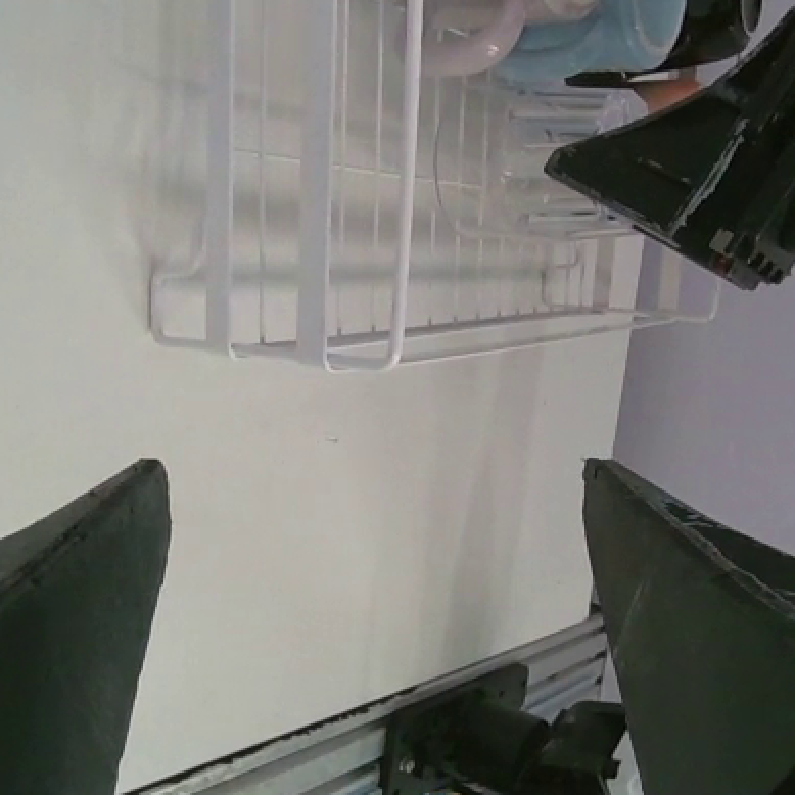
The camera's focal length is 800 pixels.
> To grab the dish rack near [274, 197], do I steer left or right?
left
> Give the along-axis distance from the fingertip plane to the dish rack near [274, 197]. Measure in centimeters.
approx. 25.5 centimetres
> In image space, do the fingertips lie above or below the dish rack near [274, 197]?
below
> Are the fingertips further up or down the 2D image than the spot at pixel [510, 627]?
up
